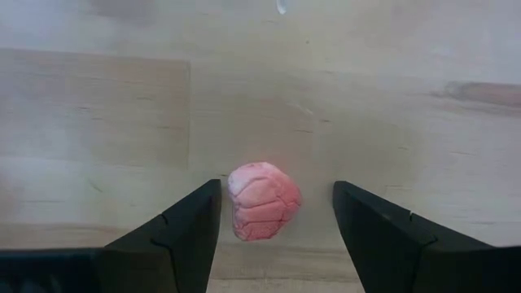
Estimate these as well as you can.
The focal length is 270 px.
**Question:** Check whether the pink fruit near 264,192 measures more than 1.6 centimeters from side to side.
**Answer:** yes

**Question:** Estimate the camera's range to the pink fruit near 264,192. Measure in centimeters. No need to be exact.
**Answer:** 10

